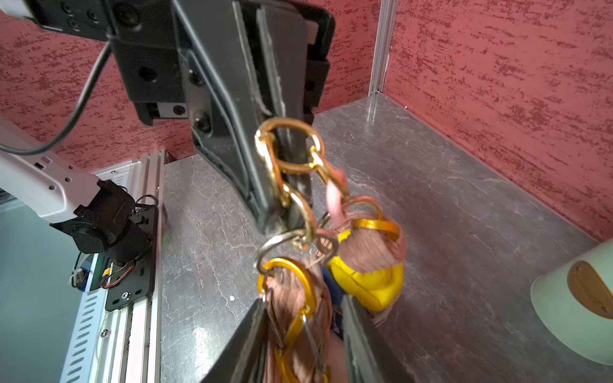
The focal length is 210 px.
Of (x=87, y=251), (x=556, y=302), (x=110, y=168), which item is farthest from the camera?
(x=110, y=168)

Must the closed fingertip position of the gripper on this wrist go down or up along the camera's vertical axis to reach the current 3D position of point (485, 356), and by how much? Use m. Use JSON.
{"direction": "down", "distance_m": 0.157}

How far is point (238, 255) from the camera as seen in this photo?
403mm

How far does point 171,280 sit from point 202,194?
0.186 meters

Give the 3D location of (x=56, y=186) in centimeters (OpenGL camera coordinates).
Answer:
(-31.1, 0.0, -27.2)

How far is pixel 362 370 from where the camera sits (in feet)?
0.208

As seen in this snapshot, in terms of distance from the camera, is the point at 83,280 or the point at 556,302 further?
the point at 83,280

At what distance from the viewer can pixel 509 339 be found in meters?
0.291

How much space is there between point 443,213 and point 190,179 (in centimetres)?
57.9

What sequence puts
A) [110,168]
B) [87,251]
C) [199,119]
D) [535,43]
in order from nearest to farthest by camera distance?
[199,119]
[87,251]
[535,43]
[110,168]

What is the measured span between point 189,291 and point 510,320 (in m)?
0.493

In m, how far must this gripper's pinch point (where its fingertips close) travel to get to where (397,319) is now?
0.293

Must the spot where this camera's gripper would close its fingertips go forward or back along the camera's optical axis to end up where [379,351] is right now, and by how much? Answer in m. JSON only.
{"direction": "back", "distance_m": 0.029}

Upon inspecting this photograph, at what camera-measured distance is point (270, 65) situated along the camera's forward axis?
0.077 m

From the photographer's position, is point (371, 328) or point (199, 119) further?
point (199, 119)

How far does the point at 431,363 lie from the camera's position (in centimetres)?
28.3

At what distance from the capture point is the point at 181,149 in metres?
0.655

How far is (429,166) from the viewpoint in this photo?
504 mm

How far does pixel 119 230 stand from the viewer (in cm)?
34.2

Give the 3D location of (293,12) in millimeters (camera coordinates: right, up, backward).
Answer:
(-4, 70, -93)

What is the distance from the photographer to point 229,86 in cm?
6.8

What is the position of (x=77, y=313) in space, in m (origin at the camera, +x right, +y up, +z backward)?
(-0.375, -0.197, -0.358)

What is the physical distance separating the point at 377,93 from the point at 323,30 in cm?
73.1

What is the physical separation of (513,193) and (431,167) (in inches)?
6.12

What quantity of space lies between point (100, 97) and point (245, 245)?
477 millimetres

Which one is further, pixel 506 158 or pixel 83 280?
pixel 506 158

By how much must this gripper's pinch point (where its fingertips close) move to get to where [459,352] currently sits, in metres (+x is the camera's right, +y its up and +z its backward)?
(0.210, -0.155, -0.192)
